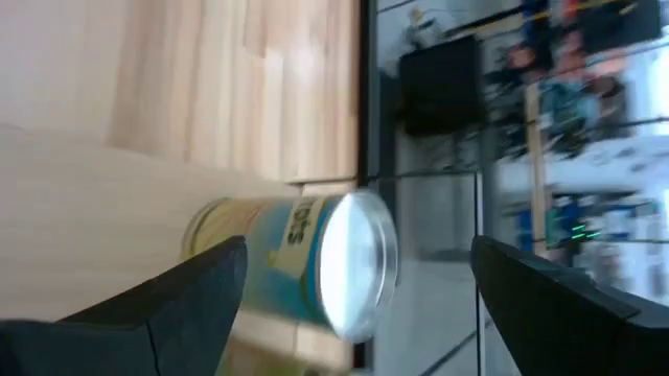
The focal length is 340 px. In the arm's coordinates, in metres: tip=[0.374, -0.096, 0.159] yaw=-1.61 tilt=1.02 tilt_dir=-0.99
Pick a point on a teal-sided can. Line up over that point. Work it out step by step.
Teal-sided can: at (321, 239)
Where the gripper would land: (165, 245)
Offset right in the image ≈ 0.013 m
Offset up in the image ≈ 0.004 m
Image right, in the arm's axes = (cos(yaw), sin(yaw)) = (cos(-1.61), sin(-1.61)) = (-0.039, -0.999)
Image up, in the arm's axes = (-sin(yaw), cos(yaw)) = (0.999, -0.039)
Move = offset right × image right + offset up × image up = 0.013 × (-0.039, -0.999) + 0.004 × (0.999, -0.039) = (0.003, -0.013) m
New position = tip + move = (0.374, -0.096) + (0.003, -0.013) = (0.377, -0.109) m
Distance to move = √(0.003² + (-0.013)²) = 0.013 m
Lined up to begin with (within 0.02 m)? 0.013 < 0.02, so yes
